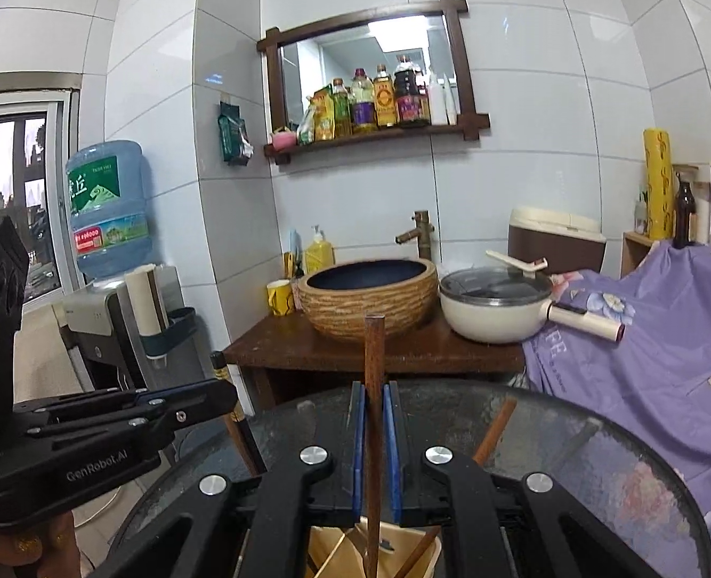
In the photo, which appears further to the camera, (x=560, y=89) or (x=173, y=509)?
(x=560, y=89)

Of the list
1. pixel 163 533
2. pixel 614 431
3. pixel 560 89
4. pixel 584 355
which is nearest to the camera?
pixel 163 533

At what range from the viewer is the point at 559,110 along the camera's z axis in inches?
32.60

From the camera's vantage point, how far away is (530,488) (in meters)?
0.059

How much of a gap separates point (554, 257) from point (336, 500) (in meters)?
0.886

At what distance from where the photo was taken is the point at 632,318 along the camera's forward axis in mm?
521

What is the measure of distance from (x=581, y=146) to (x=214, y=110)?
1.195m

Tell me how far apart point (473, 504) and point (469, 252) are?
108.5 centimetres

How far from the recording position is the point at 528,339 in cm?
67.8

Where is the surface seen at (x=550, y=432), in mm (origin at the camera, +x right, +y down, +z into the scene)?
(300, 219, 406)

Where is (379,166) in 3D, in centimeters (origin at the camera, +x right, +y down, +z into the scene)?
(7.7, -41.8, 106.4)

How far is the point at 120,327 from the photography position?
2.278 ft

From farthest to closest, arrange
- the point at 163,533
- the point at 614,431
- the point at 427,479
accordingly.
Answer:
the point at 614,431
the point at 427,479
the point at 163,533

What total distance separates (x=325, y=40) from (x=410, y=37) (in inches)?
12.30

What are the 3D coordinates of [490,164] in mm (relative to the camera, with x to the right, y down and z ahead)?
(437, -416, 962)

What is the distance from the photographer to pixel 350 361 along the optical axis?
0.754m

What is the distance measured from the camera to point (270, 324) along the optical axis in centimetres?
104.6

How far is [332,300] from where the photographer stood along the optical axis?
2.501 feet

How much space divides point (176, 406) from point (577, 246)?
929mm

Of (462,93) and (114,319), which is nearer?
(114,319)

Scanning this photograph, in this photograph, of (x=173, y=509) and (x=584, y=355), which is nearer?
(x=173, y=509)

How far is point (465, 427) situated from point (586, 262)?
2.021 ft

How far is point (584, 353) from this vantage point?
0.566 meters
